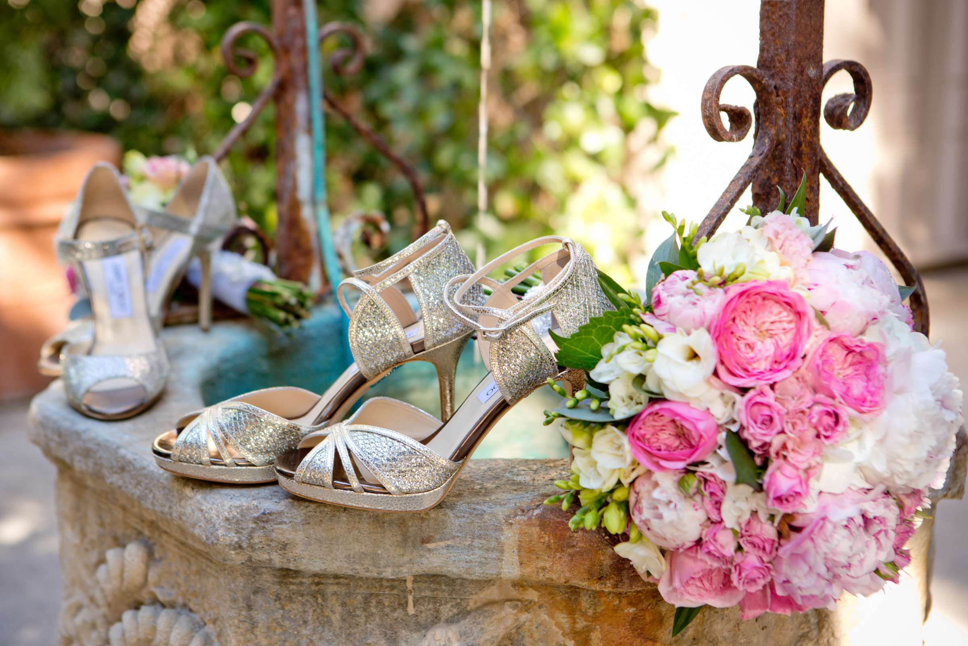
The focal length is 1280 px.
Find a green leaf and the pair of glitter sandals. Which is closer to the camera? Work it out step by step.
Green leaf: at (589, 340), depth: about 73.2 cm
Pair of glitter sandals: at (380, 345), depth: about 82.1 cm
Depths: 73.2 < 82.1
Closer to the camera: green leaf
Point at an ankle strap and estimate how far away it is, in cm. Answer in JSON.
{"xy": [499, 313], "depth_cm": 76.2}
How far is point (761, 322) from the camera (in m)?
0.690
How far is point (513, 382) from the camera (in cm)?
77.8
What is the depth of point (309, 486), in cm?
74.2
